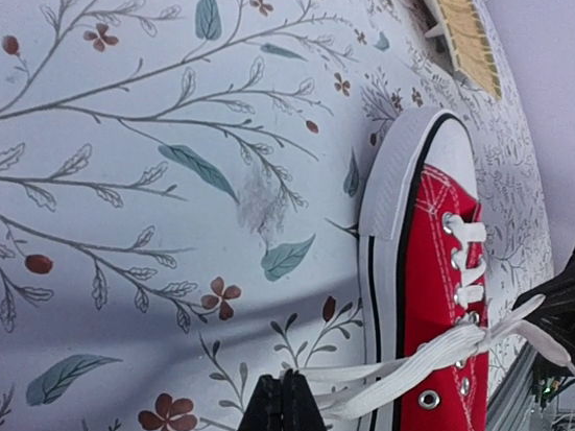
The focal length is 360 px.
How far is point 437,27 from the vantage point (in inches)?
10.89

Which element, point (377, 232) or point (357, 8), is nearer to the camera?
point (377, 232)

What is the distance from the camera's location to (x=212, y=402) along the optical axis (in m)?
0.111

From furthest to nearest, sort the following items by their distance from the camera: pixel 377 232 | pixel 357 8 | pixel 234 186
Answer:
pixel 357 8
pixel 377 232
pixel 234 186

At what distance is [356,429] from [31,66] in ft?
0.668

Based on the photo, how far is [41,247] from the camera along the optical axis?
0.085 m

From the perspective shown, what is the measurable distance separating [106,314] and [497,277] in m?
0.344

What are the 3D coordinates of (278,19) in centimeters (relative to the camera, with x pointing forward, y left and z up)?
(16.3, 0.4, 10.0)

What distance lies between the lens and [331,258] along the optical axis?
159mm

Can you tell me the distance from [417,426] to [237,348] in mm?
83

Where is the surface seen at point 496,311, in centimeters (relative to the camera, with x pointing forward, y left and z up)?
(30.1, -20.5, -9.5)

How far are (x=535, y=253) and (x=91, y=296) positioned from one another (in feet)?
1.917

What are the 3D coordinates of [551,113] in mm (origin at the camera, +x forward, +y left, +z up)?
(592, -562, 213)

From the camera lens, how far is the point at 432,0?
253 millimetres

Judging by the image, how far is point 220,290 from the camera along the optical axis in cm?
12.1

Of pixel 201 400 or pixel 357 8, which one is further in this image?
pixel 357 8

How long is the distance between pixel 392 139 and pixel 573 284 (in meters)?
0.151

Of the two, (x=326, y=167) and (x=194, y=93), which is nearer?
(x=194, y=93)

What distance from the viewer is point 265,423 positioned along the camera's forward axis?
69 millimetres

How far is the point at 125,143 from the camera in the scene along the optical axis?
0.349ft

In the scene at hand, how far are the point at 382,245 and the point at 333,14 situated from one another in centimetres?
14.6

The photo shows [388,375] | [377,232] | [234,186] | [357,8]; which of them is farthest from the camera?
[357,8]

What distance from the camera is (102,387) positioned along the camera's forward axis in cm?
8.9
